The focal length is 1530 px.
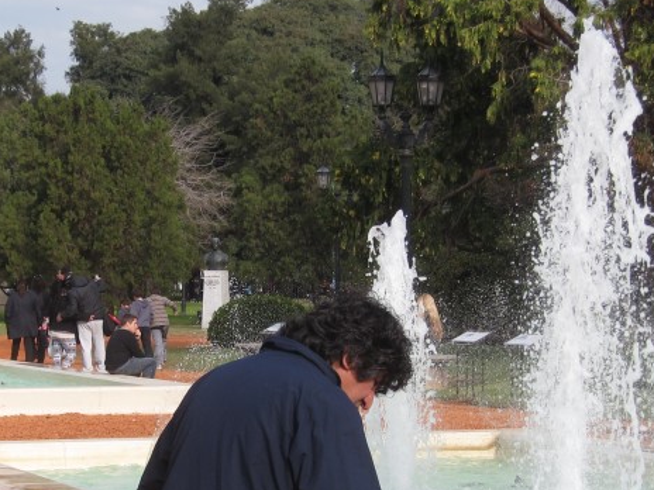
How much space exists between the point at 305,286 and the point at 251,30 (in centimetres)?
2441

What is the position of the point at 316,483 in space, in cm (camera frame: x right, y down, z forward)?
(-2, 47, 303)

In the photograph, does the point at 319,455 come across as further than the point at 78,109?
No

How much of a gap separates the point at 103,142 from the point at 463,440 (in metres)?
23.8

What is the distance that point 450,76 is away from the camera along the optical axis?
74.3ft

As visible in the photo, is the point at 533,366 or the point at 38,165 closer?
the point at 533,366

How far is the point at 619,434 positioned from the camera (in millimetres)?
14513

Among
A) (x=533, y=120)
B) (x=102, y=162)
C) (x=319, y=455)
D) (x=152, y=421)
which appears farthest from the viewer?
(x=102, y=162)

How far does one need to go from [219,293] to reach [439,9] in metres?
16.5

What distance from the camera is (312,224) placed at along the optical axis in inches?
1459

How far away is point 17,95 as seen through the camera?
248 feet

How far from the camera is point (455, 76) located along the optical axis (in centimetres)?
2259

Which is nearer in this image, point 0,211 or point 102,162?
point 102,162

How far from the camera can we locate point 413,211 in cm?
2344

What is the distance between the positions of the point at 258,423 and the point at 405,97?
20.8m

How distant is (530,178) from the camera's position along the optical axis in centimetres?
2402

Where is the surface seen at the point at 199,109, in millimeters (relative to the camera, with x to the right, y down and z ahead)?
(-5035, -5354, 60617)

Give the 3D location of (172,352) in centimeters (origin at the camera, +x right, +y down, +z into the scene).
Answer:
(-321, 224, 3176)

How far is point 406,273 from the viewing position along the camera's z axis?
14477 mm

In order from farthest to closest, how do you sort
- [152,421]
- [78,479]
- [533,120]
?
[533,120]
[152,421]
[78,479]

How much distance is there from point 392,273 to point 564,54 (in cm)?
802

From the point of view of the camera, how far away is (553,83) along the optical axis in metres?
20.5

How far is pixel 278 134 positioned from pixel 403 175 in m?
24.3
